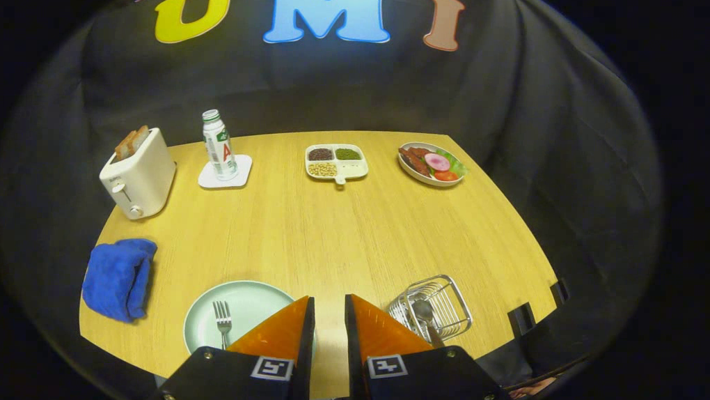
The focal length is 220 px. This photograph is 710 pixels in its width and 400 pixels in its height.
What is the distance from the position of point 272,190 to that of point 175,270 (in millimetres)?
289

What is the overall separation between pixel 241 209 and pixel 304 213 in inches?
5.30

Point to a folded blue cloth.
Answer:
[117, 278]

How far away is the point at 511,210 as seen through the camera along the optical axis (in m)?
0.539

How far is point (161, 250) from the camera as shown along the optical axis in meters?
0.298

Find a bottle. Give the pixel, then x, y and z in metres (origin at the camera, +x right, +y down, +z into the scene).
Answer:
(218, 145), at (-0.291, -0.137, 0.408)

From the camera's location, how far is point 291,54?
48.6cm

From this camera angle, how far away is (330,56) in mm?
517

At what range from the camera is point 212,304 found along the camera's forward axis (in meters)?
0.254

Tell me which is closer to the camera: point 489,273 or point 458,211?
point 489,273

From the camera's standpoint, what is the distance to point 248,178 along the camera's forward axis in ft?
1.633

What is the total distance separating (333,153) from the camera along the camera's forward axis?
59.8cm

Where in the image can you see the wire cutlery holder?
(438, 299)

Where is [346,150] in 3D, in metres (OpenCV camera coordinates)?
(-0.021, -0.158, 0.619)

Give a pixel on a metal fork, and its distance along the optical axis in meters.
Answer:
[223, 320], 0.241 meters

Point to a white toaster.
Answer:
(138, 173)

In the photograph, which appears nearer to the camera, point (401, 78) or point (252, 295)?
point (252, 295)

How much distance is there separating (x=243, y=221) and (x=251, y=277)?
0.442 ft

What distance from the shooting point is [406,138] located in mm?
765

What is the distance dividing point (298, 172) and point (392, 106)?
428 millimetres

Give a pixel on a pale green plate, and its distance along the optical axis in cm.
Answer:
[249,302], 27.5 cm

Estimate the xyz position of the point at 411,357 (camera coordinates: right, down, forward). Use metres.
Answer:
(0.025, 0.072, 0.066)

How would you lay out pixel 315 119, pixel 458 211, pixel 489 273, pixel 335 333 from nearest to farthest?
1. pixel 335 333
2. pixel 489 273
3. pixel 458 211
4. pixel 315 119
